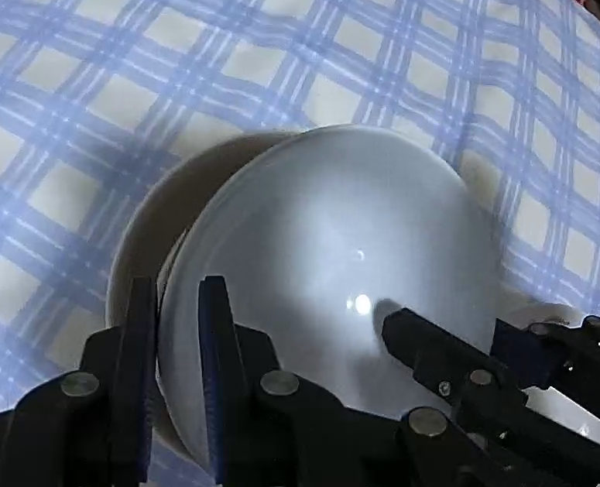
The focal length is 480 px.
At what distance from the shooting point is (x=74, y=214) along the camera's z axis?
211mm

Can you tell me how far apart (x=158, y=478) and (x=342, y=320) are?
113 mm

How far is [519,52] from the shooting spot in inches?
12.32

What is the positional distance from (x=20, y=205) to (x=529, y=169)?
0.979 ft

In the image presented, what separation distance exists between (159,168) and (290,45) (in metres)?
0.11

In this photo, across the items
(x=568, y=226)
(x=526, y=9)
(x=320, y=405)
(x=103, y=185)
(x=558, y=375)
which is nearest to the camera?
(x=320, y=405)

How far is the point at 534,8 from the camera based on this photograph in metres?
0.34

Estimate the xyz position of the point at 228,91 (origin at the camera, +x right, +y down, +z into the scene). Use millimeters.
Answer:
(-37, -81, 245)

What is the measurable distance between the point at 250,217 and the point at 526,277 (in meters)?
0.20

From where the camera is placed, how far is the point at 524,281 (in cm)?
26.8

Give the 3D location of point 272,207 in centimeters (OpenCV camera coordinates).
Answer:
(-0.9, -1.2, 15.5)

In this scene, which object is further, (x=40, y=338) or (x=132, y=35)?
(x=132, y=35)

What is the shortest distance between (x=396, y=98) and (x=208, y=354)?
22.1 centimetres

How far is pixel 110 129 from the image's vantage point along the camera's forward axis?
224mm

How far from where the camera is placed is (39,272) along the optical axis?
20.0 cm

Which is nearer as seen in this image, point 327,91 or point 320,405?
point 320,405

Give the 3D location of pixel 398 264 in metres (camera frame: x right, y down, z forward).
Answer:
(0.036, 0.008, 0.173)

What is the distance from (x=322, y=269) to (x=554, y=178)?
21.2 centimetres

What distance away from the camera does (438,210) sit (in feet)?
0.53

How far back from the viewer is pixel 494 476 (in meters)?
0.07

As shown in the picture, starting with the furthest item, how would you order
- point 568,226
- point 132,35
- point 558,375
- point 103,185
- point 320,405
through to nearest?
point 568,226 > point 132,35 > point 103,185 > point 558,375 > point 320,405

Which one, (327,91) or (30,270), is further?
(327,91)

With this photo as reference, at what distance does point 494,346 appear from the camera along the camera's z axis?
6.23 inches
